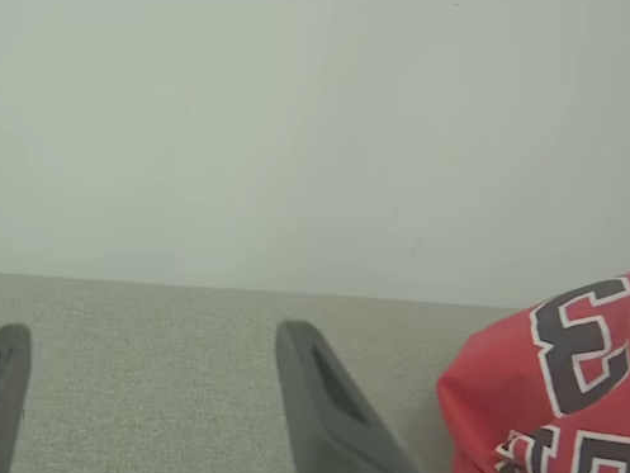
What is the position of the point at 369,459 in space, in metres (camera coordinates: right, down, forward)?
(0.007, 0.028, 0.079)

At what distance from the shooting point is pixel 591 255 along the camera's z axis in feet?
2.560

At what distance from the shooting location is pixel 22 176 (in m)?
0.593

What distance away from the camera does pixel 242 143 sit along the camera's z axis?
64.5cm

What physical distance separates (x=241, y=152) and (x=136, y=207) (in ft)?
0.399

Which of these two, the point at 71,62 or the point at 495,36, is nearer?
the point at 71,62

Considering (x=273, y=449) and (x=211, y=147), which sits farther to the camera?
(x=211, y=147)

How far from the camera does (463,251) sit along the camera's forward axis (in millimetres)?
741

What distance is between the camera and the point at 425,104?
26.88 inches

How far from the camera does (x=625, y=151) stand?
0.752m

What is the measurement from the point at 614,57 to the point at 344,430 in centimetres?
72.2

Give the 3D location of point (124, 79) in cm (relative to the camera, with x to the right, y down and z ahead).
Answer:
(-18.2, -15.5, 59.8)

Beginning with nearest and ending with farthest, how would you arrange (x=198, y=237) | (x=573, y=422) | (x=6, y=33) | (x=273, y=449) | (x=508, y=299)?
(x=573, y=422) → (x=273, y=449) → (x=6, y=33) → (x=198, y=237) → (x=508, y=299)

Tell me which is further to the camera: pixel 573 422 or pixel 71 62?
pixel 71 62

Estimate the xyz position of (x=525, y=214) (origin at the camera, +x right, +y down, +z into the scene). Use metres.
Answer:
(0.219, -0.019, 0.746)

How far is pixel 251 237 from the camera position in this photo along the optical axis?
674 mm

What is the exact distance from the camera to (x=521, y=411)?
0.963 feet

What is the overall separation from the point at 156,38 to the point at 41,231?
22.5 cm

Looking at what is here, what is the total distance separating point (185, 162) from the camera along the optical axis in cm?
63.5

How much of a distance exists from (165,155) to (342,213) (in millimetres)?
199

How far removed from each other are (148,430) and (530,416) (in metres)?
0.177

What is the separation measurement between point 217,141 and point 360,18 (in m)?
0.174

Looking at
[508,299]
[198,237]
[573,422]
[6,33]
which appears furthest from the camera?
[508,299]
